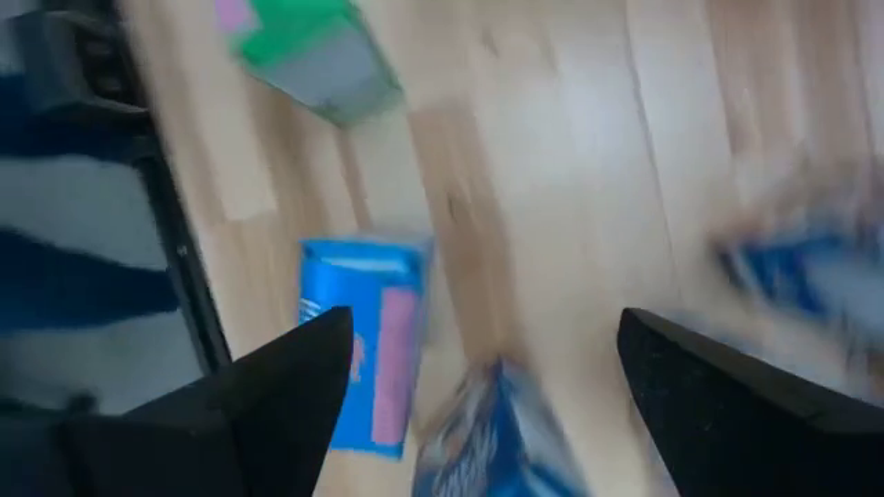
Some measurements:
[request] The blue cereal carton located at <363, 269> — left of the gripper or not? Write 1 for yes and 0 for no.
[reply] 1
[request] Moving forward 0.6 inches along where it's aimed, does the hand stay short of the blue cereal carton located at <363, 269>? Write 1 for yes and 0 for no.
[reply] 1
